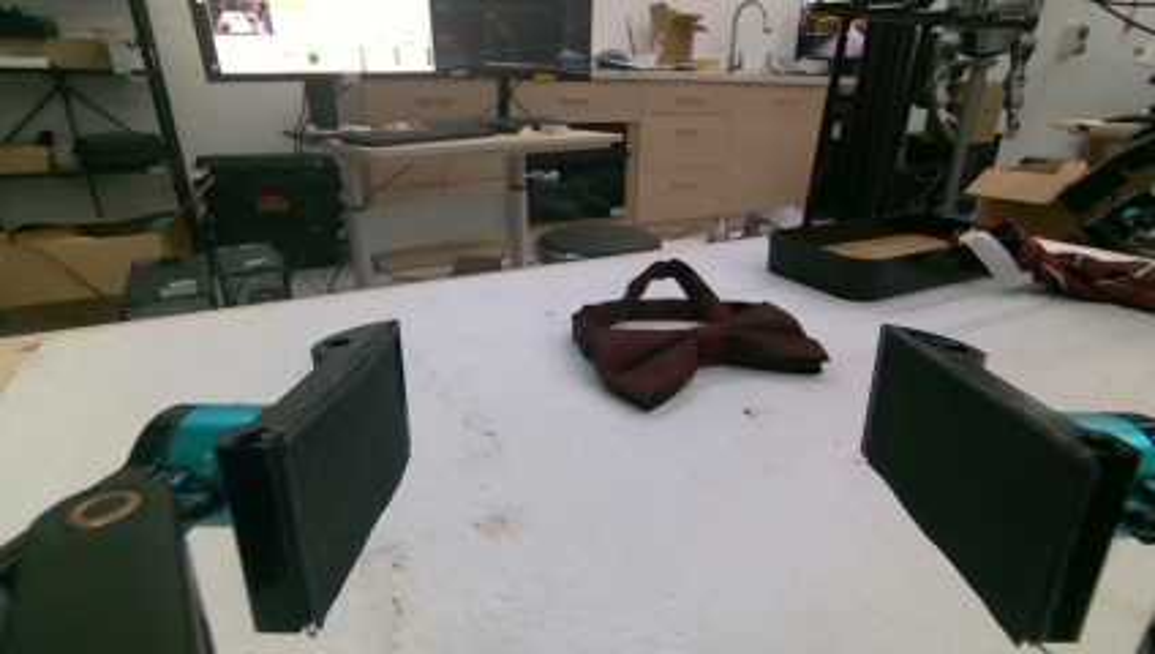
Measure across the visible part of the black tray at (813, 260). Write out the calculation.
True size ≈ 14.0 cm
Opposite edges: (772, 270), (967, 249)
Size in the image = √((967 - 772)² + (270 - 249)²) = 196 px
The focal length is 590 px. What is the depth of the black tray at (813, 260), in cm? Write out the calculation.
Distance = focal length · true size / size in the image = 590 · 14.0 / 196 = 42.1 cm
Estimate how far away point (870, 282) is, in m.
0.399
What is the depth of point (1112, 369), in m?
0.311
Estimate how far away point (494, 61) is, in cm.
184.4
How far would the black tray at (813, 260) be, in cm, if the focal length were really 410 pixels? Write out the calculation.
Distance = focal length · true size / size in the image = 410 · 14.0 / 196 = 29.3 cm
